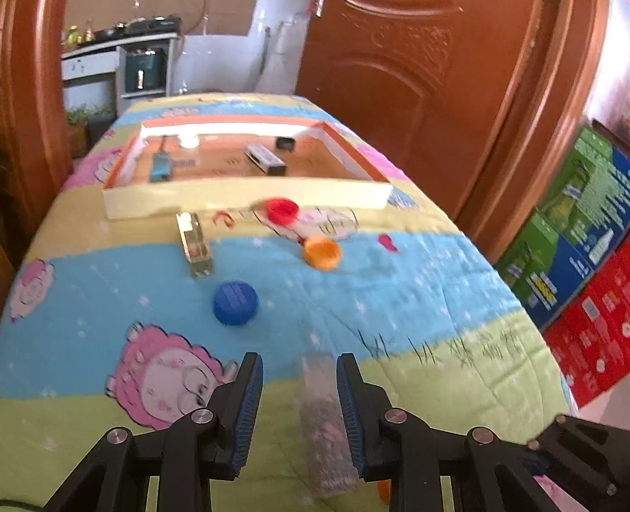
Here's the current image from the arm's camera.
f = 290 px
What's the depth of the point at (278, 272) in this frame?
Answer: Approximately 221 mm.
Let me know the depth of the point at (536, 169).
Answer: Approximately 494 mm.
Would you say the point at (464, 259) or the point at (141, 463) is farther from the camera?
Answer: The point at (464, 259).
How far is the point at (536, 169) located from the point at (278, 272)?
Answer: Approximately 636 mm.
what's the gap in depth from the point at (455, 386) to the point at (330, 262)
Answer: Approximately 57 mm.
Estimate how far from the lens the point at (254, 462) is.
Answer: Approximately 117 mm.
